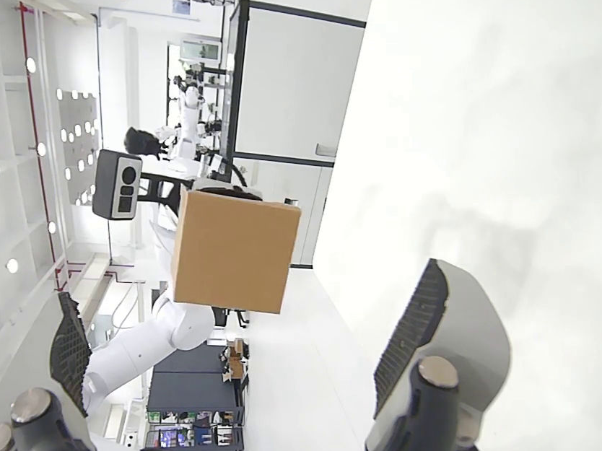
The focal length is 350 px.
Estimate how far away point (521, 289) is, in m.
0.32
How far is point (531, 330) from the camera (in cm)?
30.3
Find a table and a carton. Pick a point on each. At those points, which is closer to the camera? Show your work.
Table: at (530, 122), depth ≈ 31.6 cm
Carton: at (234, 252), depth ≈ 25.2 cm
Depths: 25.2 < 31.6
Closer to the camera: carton
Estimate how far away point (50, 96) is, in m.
6.25
